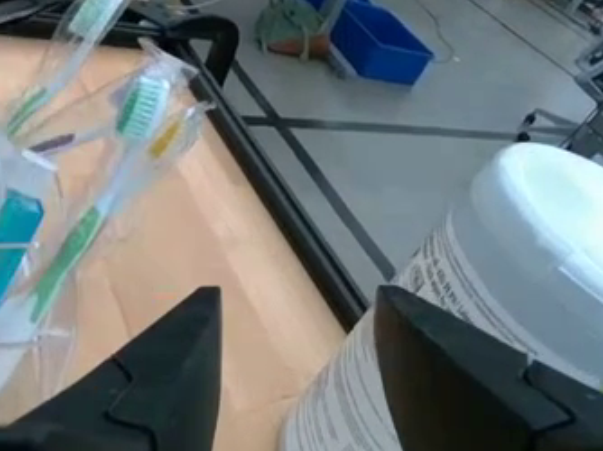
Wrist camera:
- How much must you move, and which ways, to put your fingers on the canister at (537, 334)?
a) right by 89 mm, down by 53 mm and forward by 72 mm
b) left by 89 mm, down by 53 mm and forward by 72 mm
c) left by 89 mm, up by 53 mm and forward by 72 mm
d) right by 89 mm, up by 53 mm and forward by 72 mm
- a
